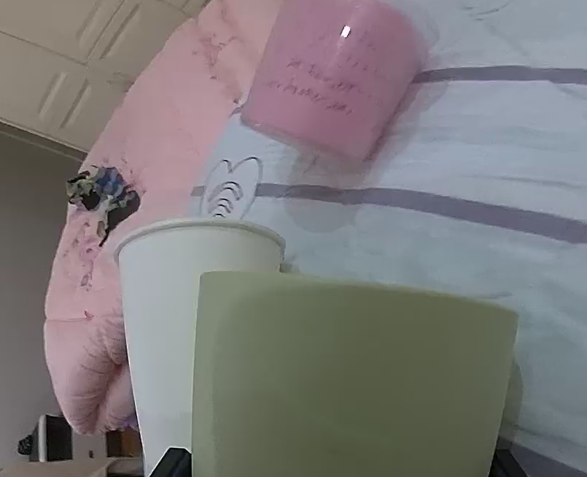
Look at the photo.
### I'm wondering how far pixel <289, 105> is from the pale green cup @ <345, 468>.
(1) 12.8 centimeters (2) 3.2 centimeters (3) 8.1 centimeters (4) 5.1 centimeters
(1) 12.8 centimeters

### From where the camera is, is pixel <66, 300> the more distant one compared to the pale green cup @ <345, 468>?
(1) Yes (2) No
(1) Yes

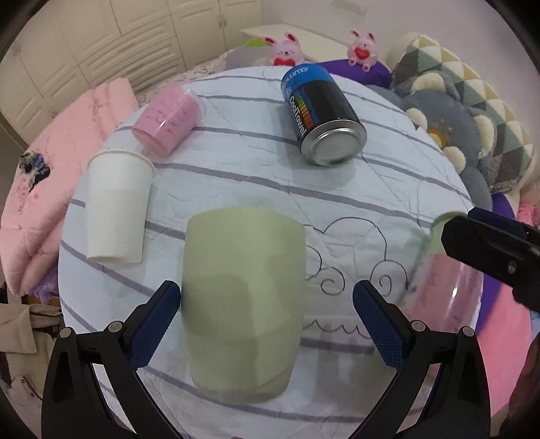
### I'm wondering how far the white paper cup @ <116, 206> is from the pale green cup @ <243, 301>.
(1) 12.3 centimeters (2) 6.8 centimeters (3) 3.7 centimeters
(1) 12.3 centimeters

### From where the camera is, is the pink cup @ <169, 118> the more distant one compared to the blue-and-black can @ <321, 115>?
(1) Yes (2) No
(1) Yes

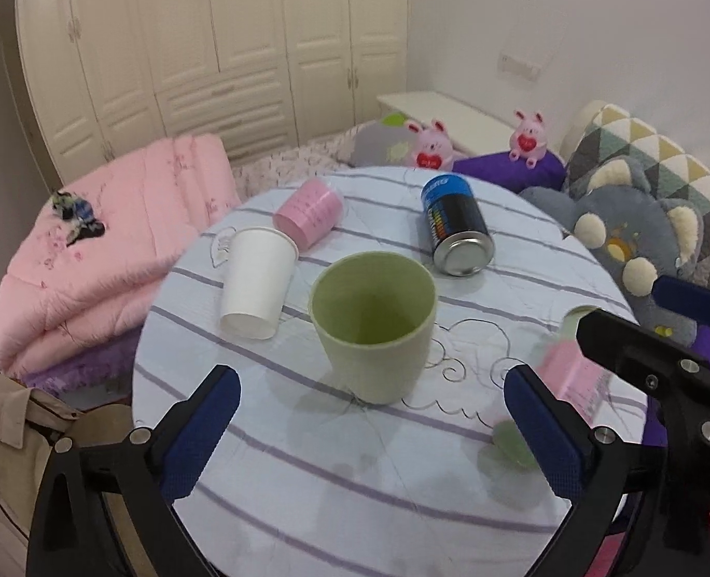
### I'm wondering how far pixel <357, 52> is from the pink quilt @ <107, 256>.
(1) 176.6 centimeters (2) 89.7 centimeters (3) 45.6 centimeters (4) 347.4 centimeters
(1) 176.6 centimeters

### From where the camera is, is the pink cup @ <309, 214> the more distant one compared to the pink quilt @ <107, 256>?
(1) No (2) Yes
(1) No

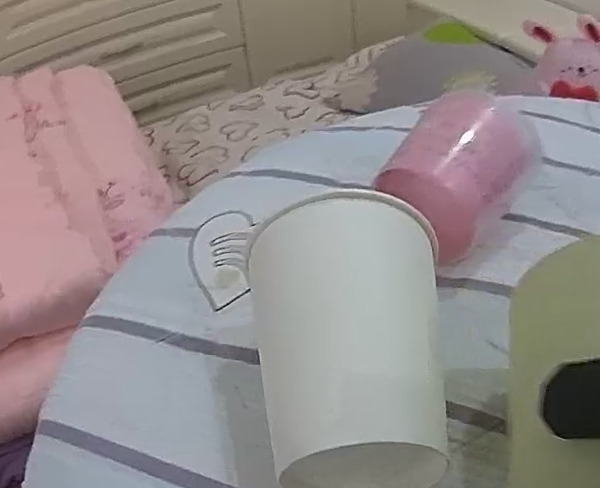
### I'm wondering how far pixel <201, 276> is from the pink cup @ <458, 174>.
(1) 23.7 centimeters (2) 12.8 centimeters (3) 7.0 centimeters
(2) 12.8 centimeters

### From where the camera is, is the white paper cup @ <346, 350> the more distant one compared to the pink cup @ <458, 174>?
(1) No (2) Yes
(1) No

